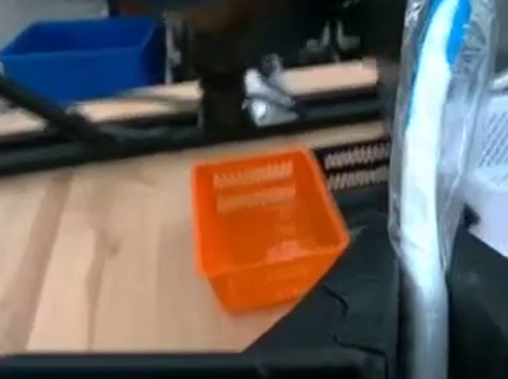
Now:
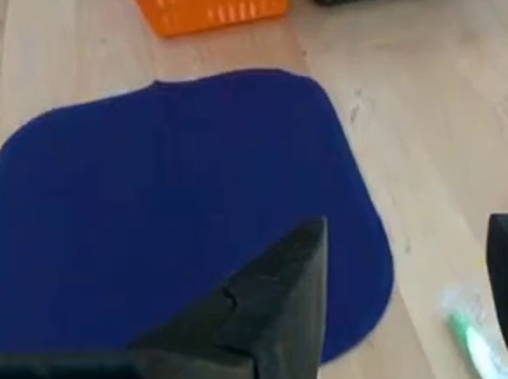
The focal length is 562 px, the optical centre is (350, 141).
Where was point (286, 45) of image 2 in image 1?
hidden
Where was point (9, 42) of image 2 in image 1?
[101, 315]
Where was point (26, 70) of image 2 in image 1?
[114, 344]
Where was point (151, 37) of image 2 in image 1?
[221, 313]
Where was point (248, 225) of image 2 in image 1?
out of view
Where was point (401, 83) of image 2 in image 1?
hidden
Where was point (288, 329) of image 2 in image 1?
on the gripper
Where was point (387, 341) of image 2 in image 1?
out of view
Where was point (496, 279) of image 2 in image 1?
on the gripper
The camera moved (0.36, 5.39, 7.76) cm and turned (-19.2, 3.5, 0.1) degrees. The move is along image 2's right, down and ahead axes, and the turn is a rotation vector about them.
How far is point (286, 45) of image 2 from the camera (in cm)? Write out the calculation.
Match in image 1: hidden, so can't triangulate
Depth ≈ 37.0 cm
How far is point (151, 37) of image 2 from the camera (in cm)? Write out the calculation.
Match in image 1: (221, 313)
Lens distortion: small
Without the rotation = (221, 313) rotated by (19.2, -3.5, -0.1) degrees = (191, 121)
Shift in y = 121 − 37 = 84 px
Pixels from centre = 121 − 141 = -20 px
Depth = (focal length × move down − pixels from centre × move ahead) / shift = (562 × 5.39 − (-20) × 7.76) / 84 = (3029.18 − (-155.2)) / 84 = 3184.38 / 84 = 37.9 cm
